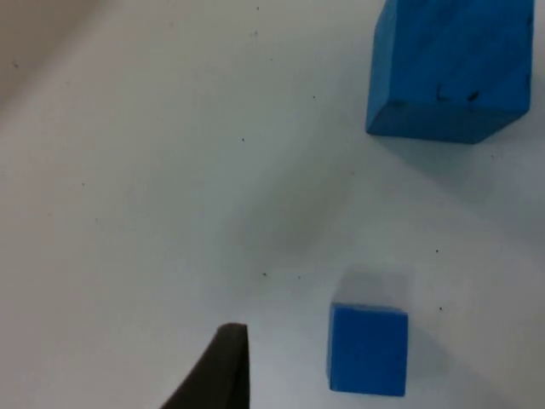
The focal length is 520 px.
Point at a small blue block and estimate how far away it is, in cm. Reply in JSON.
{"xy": [368, 336], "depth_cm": 20.0}
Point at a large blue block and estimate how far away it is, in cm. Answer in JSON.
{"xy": [451, 70], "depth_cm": 18.1}
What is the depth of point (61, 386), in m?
0.225
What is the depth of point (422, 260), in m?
0.230
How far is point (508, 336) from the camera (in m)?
0.227
